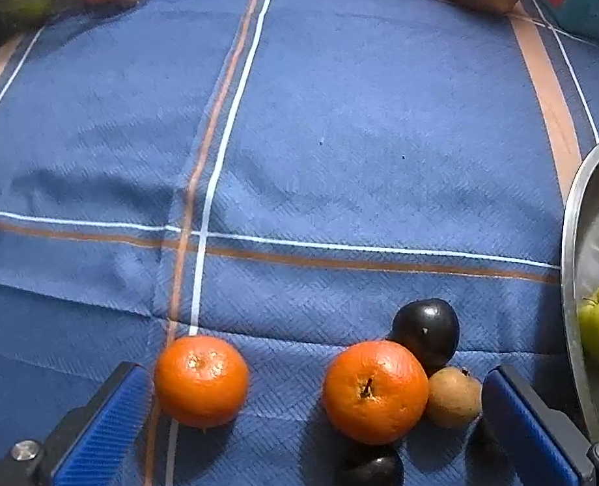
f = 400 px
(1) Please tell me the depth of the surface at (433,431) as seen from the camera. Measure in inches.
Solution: The surface at (433,431) sits about 5.9 in away.
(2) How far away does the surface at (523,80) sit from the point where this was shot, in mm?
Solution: Its depth is about 228 mm.
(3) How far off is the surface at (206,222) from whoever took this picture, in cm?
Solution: It's roughly 18.7 cm from the lens.
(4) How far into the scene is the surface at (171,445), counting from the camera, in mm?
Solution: Somewhere near 147 mm.
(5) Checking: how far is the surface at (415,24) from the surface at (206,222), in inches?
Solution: Close to 8.0 in.
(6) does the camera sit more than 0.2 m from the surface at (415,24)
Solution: Yes.
